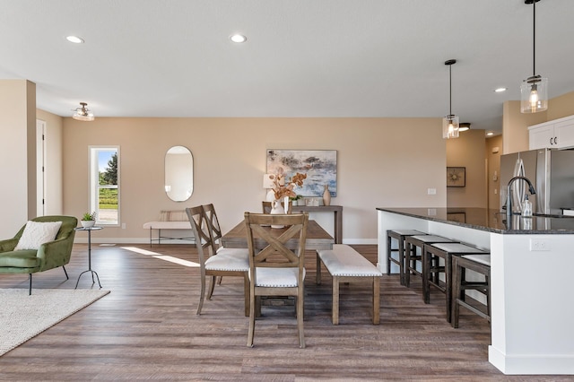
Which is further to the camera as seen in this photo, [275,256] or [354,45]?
[354,45]

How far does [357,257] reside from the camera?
2.85 metres

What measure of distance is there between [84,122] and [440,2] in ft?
21.7

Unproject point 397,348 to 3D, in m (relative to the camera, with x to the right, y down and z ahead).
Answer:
(0.78, 1.11, 2.13)

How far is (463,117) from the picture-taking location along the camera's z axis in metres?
6.32

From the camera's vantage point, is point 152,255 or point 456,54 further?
point 152,255

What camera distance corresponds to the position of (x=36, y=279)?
12.4 ft

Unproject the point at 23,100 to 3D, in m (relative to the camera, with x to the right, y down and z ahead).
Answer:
(-3.58, -1.23, 4.13)

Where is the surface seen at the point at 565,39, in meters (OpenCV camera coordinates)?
(2.73, -1.49, 2.98)

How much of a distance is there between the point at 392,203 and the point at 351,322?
421cm

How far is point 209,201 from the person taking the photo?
20.6ft

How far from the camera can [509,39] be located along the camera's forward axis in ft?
9.77

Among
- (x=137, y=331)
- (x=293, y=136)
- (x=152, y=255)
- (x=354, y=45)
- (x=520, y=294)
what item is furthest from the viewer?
(x=293, y=136)

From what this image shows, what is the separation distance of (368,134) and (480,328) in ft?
14.7

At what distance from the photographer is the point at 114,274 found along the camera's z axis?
396cm

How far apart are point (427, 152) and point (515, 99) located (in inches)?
66.6

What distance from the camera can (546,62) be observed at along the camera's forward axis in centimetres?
354

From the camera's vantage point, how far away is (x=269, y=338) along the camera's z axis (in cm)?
227

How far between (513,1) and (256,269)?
2886 millimetres

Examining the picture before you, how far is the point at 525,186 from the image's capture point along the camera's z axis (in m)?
4.31

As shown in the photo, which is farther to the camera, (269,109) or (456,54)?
(269,109)

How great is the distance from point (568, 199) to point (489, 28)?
2883 mm

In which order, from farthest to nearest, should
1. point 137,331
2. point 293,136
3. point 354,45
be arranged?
1. point 293,136
2. point 354,45
3. point 137,331
